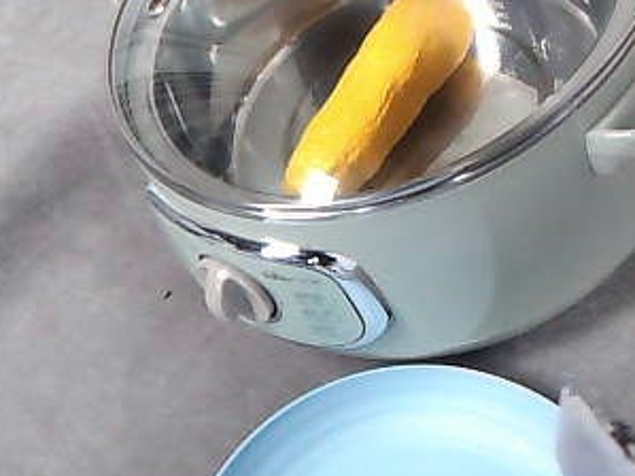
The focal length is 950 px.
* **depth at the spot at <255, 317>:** 412 mm
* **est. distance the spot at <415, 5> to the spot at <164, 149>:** 139 mm
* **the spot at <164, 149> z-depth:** 415 mm
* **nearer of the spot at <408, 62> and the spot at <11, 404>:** the spot at <408, 62>
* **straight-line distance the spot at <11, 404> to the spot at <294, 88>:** 234 mm
